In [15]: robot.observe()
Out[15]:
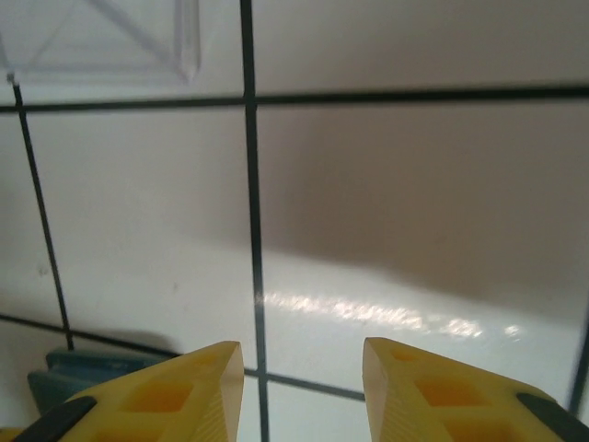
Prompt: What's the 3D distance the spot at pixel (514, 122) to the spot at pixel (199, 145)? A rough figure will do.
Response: 9 centimetres.

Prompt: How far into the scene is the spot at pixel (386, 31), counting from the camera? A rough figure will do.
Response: 10 centimetres.

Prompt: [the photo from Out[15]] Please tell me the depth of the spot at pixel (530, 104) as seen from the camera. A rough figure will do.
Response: 9 centimetres.

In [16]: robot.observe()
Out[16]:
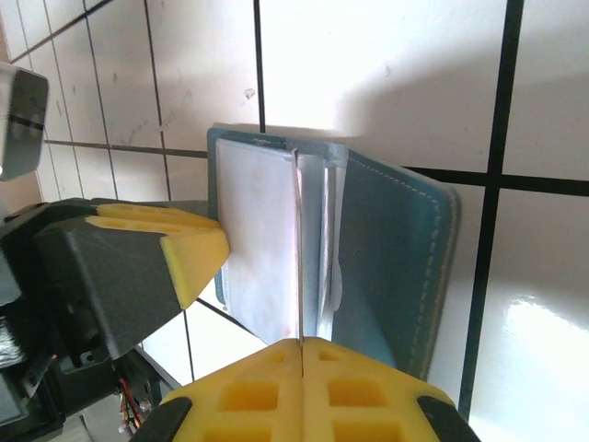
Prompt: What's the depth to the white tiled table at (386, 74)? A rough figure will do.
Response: 12 centimetres.

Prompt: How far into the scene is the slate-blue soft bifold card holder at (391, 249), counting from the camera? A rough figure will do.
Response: 12 centimetres.

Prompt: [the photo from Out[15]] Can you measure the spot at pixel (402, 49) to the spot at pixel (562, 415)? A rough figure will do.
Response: 9 centimetres.

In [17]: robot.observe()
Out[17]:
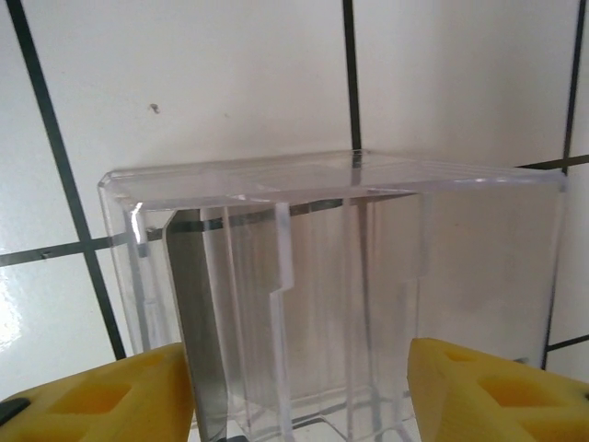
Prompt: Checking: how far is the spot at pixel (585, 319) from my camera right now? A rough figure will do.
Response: 19 centimetres.

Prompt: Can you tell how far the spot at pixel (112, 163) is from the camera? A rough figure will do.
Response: 12 centimetres.

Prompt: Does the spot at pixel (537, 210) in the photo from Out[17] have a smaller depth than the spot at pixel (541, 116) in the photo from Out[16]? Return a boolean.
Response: False

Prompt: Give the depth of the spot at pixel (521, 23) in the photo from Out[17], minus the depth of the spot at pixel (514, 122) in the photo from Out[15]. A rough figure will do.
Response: 5 centimetres.

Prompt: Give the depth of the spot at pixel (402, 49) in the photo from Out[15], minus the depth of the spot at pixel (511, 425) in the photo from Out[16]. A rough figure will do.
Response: -2 centimetres.

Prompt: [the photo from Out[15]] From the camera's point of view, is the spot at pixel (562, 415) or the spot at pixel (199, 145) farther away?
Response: The spot at pixel (199, 145).

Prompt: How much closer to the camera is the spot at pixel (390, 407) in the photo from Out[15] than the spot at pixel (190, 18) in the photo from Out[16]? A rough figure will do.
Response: 12 centimetres.

